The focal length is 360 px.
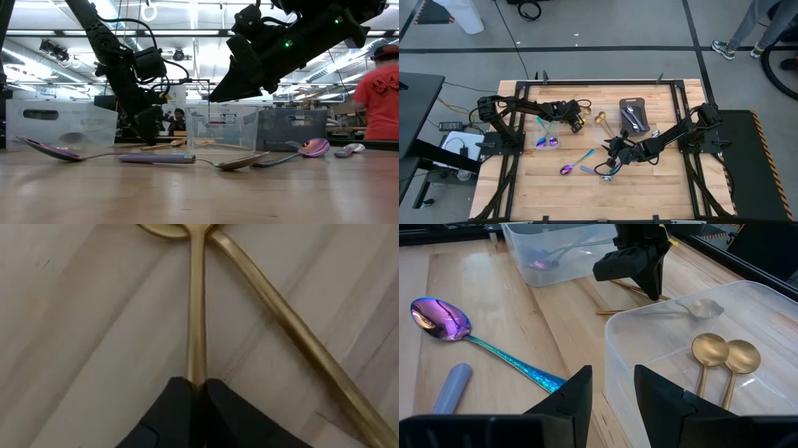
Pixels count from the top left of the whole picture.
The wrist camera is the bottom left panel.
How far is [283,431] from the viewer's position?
0.241ft

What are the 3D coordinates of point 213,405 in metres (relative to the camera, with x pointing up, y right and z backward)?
(-0.017, 0.003, -0.088)

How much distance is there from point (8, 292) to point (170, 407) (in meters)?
0.060

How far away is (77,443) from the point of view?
96 millimetres

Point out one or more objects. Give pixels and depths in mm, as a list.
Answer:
- gold spoon (193, 279): 99 mm

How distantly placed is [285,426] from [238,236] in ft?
0.179

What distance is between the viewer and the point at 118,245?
102 mm

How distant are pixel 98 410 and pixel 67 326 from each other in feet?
0.084

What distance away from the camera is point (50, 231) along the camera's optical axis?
10.4 cm

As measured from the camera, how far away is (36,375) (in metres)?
0.099

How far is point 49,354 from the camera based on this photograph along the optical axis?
3.91 inches

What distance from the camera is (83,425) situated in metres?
0.097

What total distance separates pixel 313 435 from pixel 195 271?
55 mm

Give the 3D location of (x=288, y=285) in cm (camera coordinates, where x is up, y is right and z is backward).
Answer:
(1.4, 2.5, -10.3)

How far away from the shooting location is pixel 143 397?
9.7 cm
